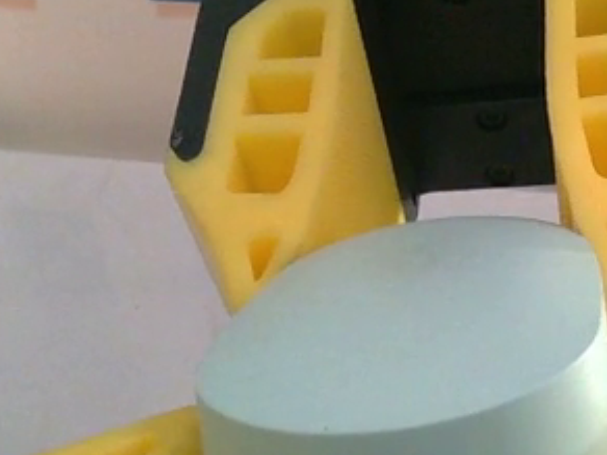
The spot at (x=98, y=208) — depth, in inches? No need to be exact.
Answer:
~28 inches.
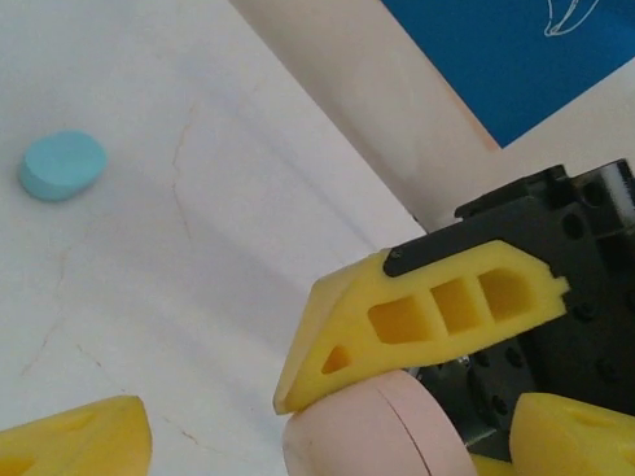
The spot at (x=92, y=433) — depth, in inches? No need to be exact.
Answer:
~3 inches.
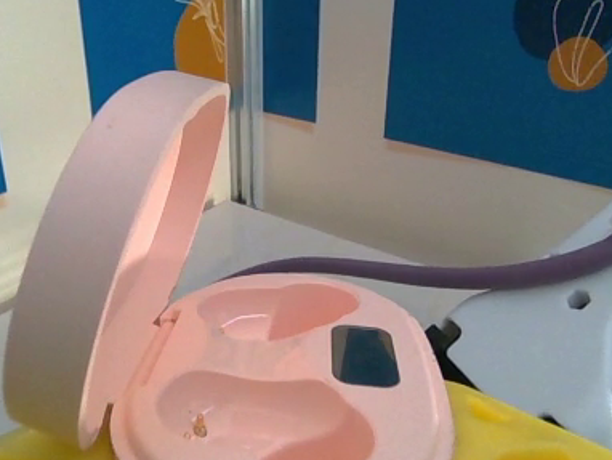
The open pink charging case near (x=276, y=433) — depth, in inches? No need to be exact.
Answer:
~3 inches.
